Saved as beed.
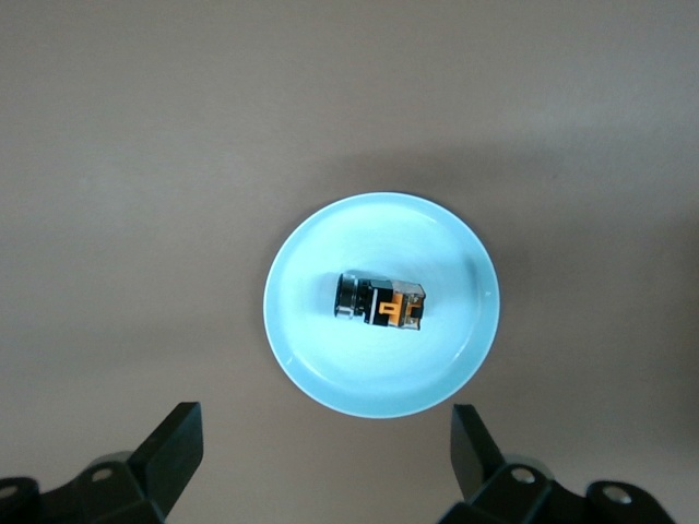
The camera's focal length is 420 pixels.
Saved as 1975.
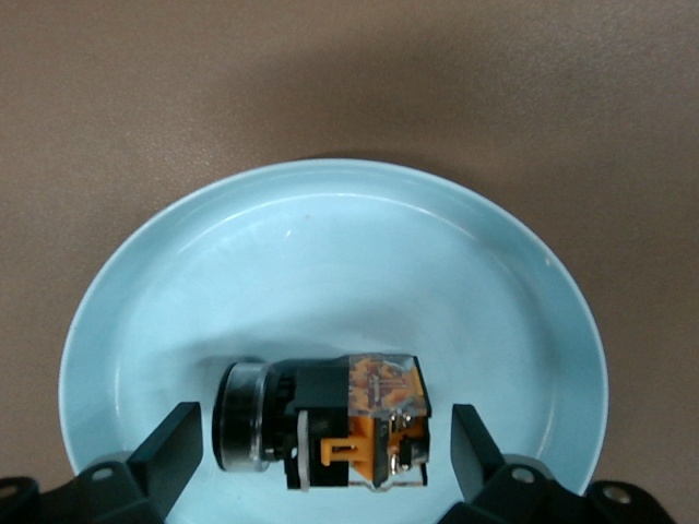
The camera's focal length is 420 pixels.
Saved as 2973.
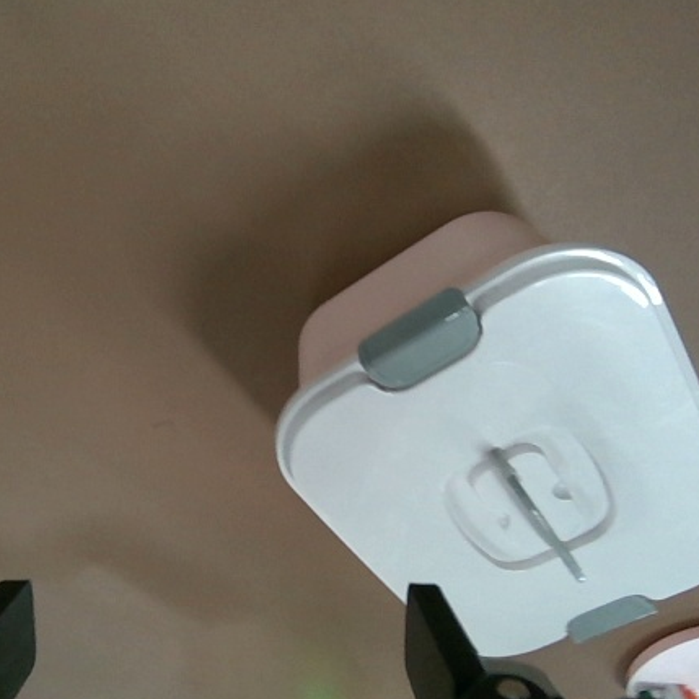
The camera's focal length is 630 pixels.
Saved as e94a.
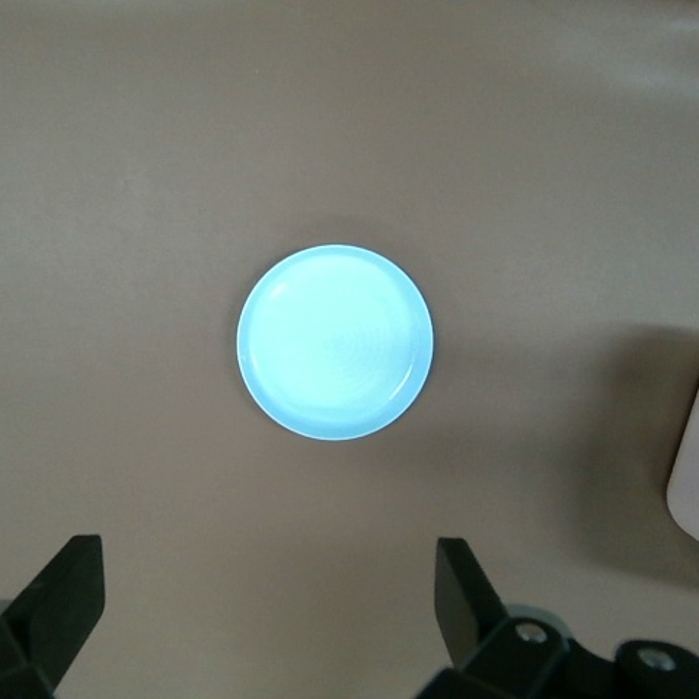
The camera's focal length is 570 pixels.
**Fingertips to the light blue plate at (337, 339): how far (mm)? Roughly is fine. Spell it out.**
three hundred ninety-four millimetres

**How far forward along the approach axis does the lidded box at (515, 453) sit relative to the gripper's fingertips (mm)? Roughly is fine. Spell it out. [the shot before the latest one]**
two hundred twenty-four millimetres

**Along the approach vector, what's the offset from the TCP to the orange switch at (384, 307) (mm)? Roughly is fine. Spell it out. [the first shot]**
one hundred fifty-two millimetres

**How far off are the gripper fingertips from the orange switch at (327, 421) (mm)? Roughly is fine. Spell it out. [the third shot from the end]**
forty-three millimetres

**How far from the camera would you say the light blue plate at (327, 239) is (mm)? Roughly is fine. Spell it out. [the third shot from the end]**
one hundred thirty-eight millimetres

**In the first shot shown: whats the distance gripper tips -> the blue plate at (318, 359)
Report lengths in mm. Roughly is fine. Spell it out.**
one hundred ninety-four millimetres

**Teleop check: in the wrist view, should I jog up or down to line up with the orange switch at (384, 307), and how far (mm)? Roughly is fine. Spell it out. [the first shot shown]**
up nineteen millimetres

